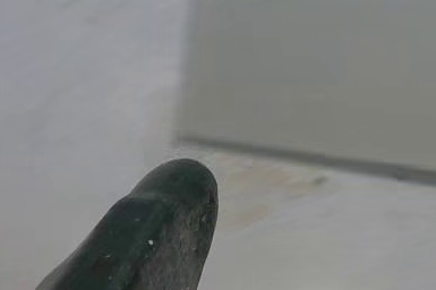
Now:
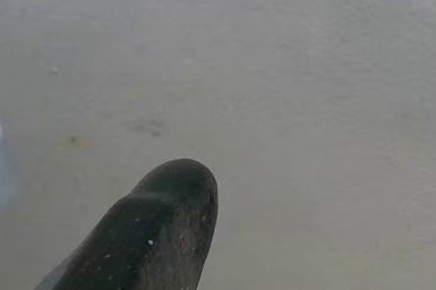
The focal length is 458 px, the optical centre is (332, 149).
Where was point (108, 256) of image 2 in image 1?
on the gripper
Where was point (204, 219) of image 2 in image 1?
on the gripper
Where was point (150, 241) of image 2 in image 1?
on the gripper
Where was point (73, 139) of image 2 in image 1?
out of view
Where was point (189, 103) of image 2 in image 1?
out of view
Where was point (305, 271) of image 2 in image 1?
out of view
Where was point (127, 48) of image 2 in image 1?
out of view
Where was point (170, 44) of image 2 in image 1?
out of view
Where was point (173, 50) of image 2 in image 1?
out of view
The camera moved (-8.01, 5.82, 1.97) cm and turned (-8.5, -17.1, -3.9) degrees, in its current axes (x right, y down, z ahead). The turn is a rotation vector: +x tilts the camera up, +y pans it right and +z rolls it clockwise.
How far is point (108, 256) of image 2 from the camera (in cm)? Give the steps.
Same point in image 1: it moves with the camera, so can't triangulate
Depth ≈ 6.3 cm
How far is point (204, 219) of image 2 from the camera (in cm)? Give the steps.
Same point in image 1: it moves with the camera, so can't triangulate
Depth ≈ 9.0 cm
